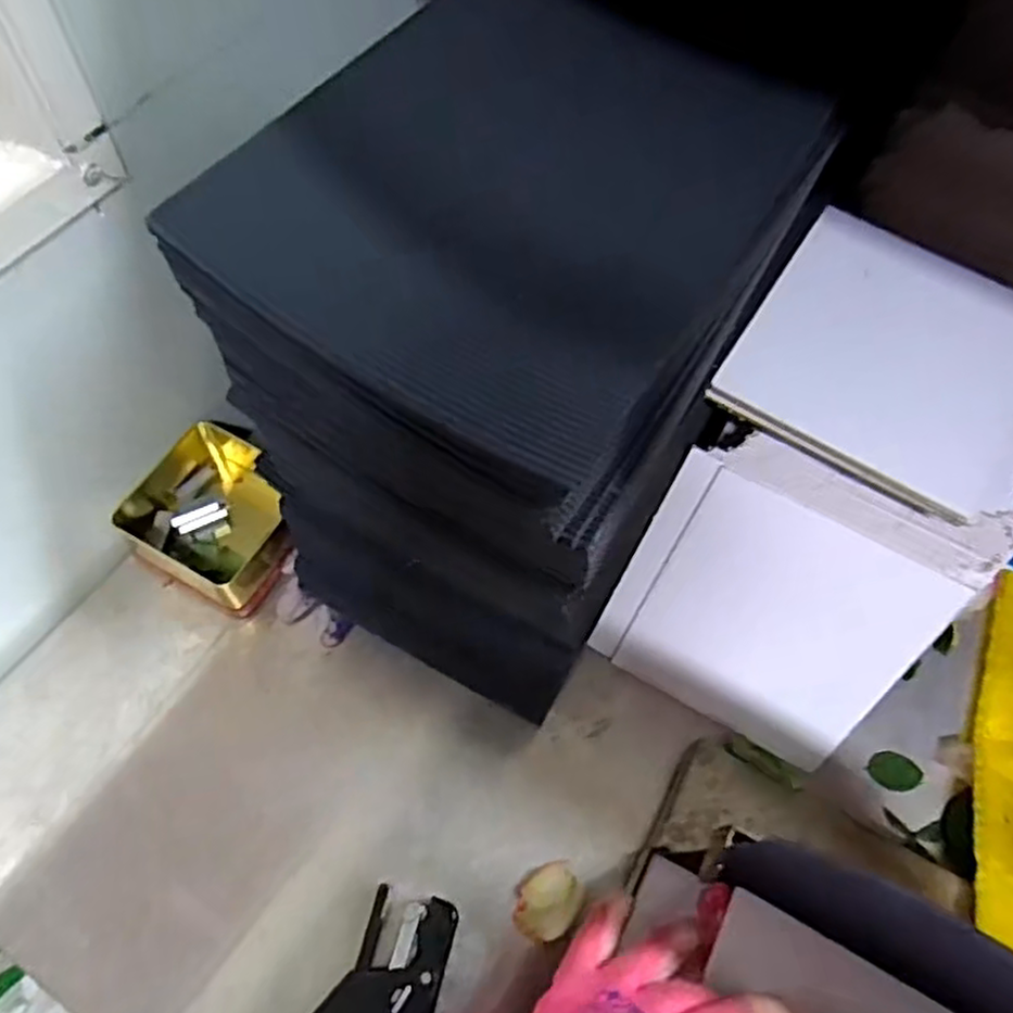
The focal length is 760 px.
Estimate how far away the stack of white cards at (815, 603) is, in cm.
50.1
